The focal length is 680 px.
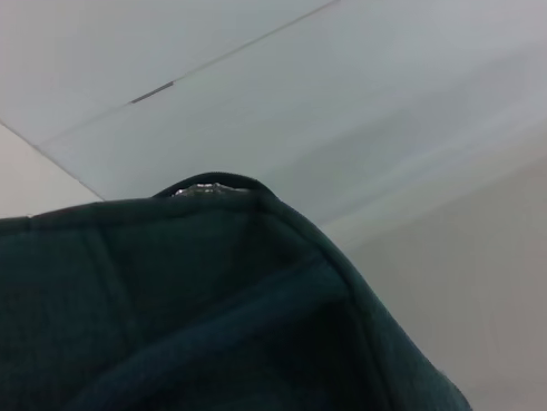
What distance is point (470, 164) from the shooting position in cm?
129.4

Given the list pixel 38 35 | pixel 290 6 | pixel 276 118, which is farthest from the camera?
pixel 276 118

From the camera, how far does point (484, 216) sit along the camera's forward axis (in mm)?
1495

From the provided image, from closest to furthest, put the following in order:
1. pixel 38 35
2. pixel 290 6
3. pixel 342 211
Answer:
pixel 38 35 < pixel 290 6 < pixel 342 211

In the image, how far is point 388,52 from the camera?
2.441 feet

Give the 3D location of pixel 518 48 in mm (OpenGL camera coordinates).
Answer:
(308, 199, -873)

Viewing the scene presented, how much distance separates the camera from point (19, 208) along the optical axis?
536 millimetres

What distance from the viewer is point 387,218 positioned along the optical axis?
4.665 ft

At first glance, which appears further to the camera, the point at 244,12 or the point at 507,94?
the point at 507,94

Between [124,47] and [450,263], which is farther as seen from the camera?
[450,263]

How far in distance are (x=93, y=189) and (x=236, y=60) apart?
0.240 meters

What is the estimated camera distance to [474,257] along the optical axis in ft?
4.867

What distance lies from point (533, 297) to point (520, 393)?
0.647 ft

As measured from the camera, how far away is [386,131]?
3.156 ft

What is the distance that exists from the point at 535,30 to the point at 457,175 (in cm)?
50.9

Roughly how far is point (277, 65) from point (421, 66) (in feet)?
0.713

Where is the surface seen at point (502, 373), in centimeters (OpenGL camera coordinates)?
(47.2, -34.7, -143.2)

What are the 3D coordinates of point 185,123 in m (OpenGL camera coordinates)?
(-0.092, 0.086, -0.707)

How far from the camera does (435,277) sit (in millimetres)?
1486

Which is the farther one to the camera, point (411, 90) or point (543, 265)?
point (543, 265)

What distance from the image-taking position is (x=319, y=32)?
650mm

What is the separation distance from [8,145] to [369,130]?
1.673 ft

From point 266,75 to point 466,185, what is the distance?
0.856 meters
